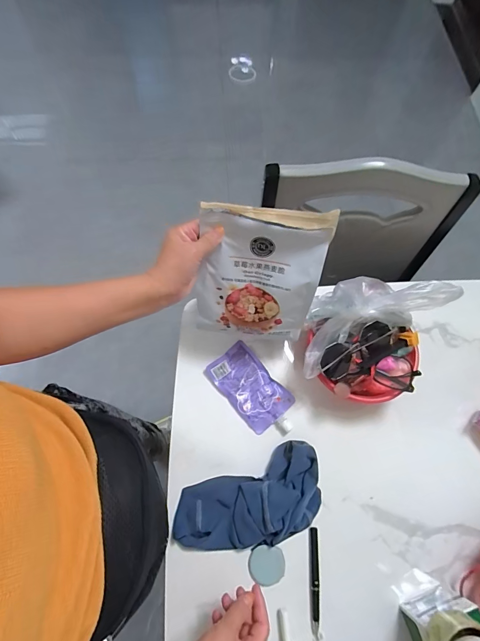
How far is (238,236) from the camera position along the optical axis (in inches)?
17.33

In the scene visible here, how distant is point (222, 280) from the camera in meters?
0.476

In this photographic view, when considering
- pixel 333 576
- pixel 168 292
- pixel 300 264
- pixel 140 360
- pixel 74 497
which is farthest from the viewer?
pixel 140 360

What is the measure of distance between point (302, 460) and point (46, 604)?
379mm

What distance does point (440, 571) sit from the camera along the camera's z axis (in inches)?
19.92

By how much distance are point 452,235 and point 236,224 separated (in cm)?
223.3

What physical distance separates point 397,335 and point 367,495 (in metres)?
0.261

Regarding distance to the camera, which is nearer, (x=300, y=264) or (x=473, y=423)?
(x=300, y=264)

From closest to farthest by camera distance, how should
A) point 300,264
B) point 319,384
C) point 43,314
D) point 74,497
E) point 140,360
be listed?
1. point 74,497
2. point 43,314
3. point 300,264
4. point 319,384
5. point 140,360

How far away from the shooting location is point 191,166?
5.798 feet

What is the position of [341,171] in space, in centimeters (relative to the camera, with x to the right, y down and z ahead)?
(17.3, -25.4, 57.5)

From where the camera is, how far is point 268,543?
0.493m

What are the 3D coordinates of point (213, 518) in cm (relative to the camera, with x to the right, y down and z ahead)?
(-4.0, 29.8, 50.6)

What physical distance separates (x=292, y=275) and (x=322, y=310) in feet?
0.330

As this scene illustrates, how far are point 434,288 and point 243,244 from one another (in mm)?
286

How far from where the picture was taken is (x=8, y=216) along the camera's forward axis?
157.0 cm

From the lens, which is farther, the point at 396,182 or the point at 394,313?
the point at 396,182

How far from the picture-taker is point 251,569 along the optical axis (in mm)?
490

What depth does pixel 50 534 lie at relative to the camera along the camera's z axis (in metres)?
0.257

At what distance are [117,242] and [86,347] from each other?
666 mm

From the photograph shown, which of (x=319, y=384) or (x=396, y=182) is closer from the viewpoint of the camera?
(x=396, y=182)

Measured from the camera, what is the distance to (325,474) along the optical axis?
21.49 inches

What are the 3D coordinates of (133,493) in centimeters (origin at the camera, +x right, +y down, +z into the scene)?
(-12.4, 20.1, 39.2)
